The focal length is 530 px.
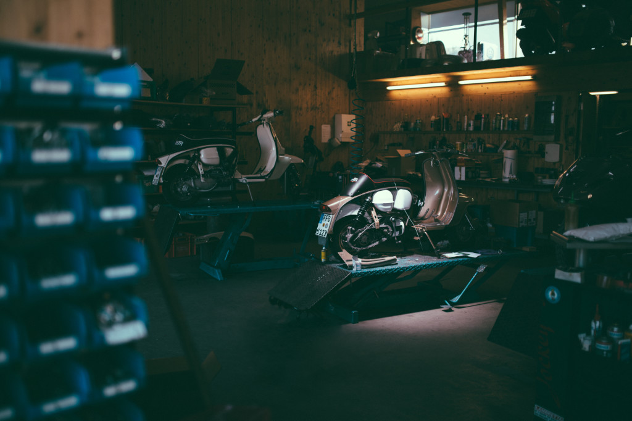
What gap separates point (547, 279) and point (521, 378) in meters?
0.91

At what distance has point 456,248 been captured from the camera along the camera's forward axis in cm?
570

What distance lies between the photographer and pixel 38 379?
5.07 feet

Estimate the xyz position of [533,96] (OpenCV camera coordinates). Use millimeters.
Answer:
(3086, -1615, 7473)

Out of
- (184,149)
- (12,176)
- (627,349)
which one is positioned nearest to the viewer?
(12,176)

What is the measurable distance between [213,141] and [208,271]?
151 centimetres

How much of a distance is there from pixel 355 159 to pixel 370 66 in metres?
1.65

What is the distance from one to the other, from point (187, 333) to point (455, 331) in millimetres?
2691

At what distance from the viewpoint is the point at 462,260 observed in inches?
177

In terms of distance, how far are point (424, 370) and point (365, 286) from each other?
3.99 ft

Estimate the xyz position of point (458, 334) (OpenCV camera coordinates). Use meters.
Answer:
(1.05, 0.92, 3.88)

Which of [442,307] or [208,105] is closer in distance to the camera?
[442,307]

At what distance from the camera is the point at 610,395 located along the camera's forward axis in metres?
2.28

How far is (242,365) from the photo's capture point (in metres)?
3.31

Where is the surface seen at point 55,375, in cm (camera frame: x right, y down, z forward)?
(-77, 49, 157)

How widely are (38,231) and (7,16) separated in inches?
25.7

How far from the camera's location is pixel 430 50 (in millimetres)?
8367

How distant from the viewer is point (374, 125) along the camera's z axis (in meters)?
9.54

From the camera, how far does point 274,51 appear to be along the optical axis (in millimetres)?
8344

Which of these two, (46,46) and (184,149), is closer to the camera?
(46,46)

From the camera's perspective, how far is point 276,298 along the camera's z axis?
422 centimetres

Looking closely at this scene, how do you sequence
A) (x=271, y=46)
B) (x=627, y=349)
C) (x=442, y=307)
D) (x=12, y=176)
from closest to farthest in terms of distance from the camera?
1. (x=12, y=176)
2. (x=627, y=349)
3. (x=442, y=307)
4. (x=271, y=46)

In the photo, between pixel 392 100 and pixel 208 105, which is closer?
pixel 208 105
